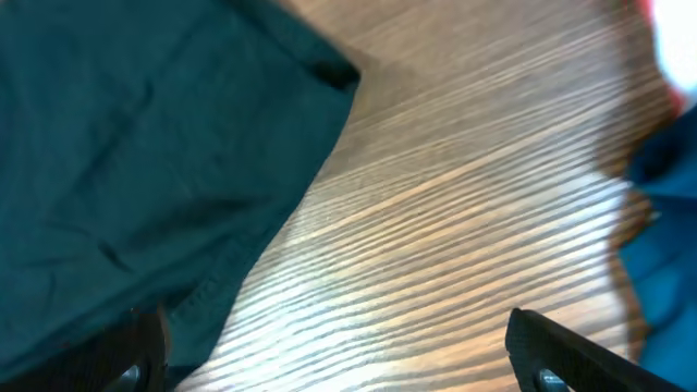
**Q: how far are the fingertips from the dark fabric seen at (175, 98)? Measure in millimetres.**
195 mm

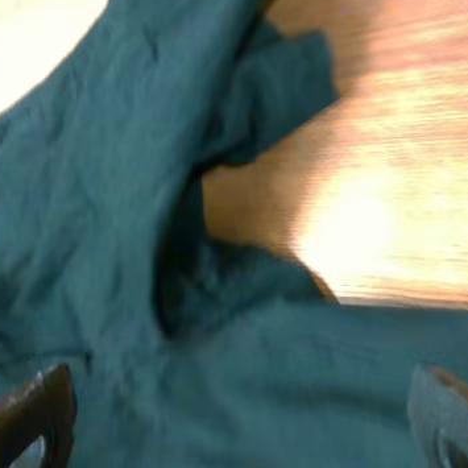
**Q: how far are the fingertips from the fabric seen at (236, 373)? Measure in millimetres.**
165 mm

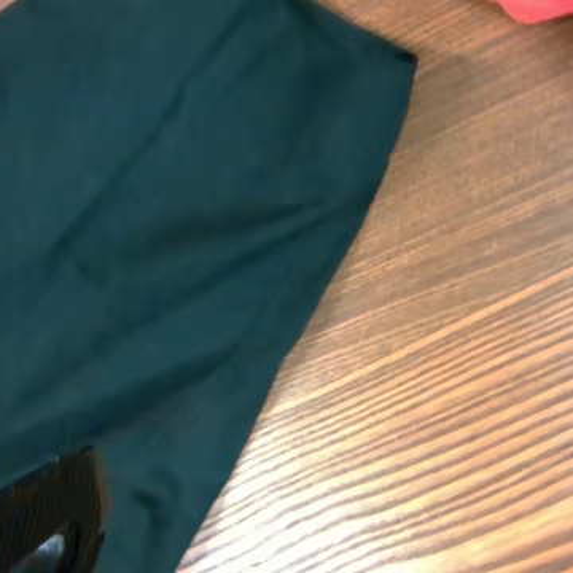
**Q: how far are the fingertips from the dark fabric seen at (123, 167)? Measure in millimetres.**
256 mm

